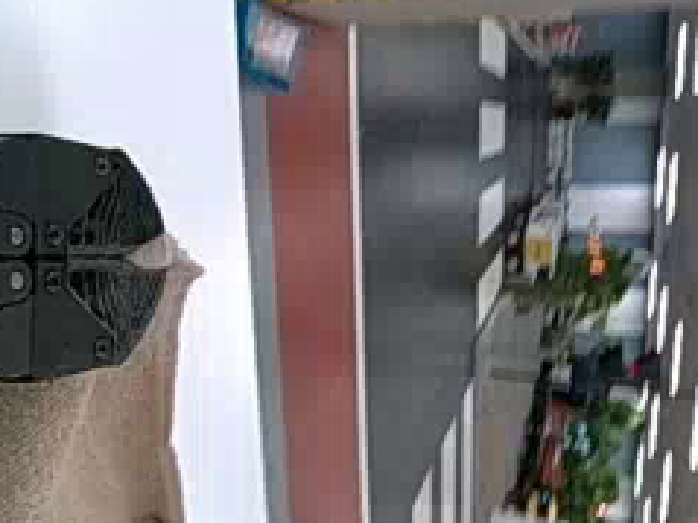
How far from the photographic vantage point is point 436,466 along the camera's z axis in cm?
514.6

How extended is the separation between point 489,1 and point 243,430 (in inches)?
82.45

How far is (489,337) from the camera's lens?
7.159 metres

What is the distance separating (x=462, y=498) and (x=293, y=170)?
4.783 m

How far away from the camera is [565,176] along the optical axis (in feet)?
46.073

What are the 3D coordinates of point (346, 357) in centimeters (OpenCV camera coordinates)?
(-1.1, 48.2, 318.0)

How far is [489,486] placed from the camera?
7775mm

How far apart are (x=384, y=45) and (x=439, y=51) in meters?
1.377

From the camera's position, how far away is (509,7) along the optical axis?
238.4cm

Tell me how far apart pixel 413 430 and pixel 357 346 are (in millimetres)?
1444

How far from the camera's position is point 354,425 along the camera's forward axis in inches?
130.52

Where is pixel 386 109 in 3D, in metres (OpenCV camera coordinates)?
(0.221, -0.874, 3.628)

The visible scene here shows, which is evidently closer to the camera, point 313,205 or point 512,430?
point 313,205

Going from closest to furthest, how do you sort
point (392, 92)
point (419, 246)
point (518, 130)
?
point (392, 92) → point (419, 246) → point (518, 130)

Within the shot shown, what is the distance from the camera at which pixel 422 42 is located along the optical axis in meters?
4.282

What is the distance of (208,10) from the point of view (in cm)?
50.8

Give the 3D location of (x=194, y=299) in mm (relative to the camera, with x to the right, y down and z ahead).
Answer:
(-123, 30, 513)

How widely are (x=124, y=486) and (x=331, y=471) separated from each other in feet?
9.245

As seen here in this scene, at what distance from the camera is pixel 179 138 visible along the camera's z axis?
48.7 centimetres

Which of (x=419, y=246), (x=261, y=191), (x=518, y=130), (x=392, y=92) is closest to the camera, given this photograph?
(x=261, y=191)

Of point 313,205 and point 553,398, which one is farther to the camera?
point 553,398

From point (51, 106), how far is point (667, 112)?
46.635 ft

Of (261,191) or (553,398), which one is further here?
(553,398)
